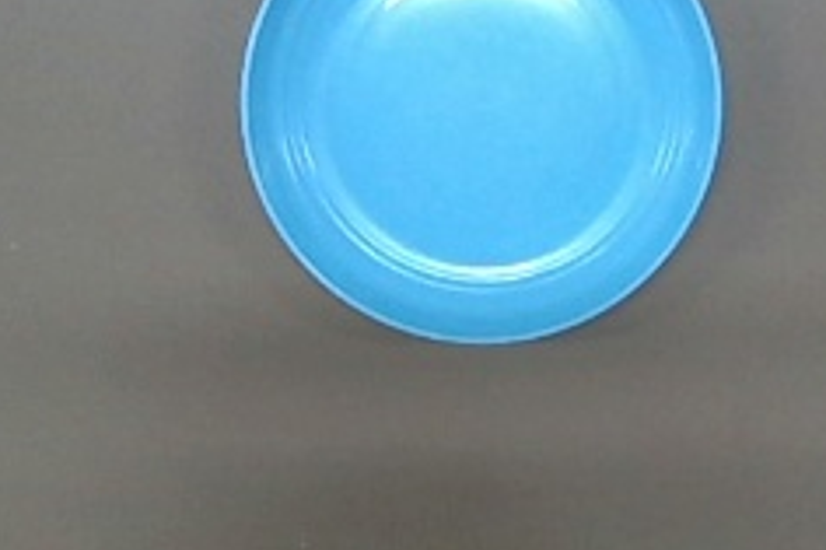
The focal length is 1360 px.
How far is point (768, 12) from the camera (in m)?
0.576
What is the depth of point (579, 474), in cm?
60.1
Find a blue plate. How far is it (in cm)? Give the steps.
Position in the image: (481, 68)
Opposite edges: (243, 105), (719, 105)
Apparent span = 719 - 243 = 476 px
True span: about 19.5 cm
Distance = focal length * true span / apparent span = 1360 * 19.5 / 476 = 55.7 cm
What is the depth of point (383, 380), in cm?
59.6
